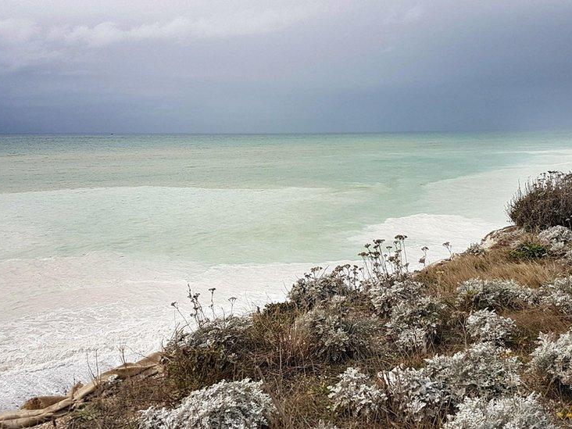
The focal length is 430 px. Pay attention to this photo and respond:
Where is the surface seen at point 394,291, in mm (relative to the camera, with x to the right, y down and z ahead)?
(1527, 1089, 5956)

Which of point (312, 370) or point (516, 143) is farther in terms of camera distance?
point (516, 143)

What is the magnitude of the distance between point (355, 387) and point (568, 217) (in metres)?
8.30

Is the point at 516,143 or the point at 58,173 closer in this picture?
the point at 58,173

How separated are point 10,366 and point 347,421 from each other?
196 inches

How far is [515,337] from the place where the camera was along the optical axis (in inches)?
184

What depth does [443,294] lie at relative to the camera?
6166 mm

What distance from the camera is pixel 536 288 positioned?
19.5ft

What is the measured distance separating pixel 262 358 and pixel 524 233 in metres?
7.29

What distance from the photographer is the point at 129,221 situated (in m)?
15.6

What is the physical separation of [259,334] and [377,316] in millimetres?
1550

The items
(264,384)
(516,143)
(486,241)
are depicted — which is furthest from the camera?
(516,143)

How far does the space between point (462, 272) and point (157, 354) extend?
4877 millimetres

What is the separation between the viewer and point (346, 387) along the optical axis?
151 inches

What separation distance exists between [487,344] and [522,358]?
1.35 feet

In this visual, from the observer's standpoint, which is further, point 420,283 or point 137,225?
point 137,225

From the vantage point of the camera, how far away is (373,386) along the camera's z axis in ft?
12.4

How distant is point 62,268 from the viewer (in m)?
10.4

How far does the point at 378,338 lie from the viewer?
16.2ft

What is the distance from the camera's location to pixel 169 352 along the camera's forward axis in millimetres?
5167

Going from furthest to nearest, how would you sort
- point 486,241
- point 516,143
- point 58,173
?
point 516,143 → point 58,173 → point 486,241

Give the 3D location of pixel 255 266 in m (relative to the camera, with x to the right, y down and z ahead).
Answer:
(-0.70, 1.22, 10.15)

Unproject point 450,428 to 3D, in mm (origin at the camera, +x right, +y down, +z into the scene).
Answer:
(1178, 1532, 2995)
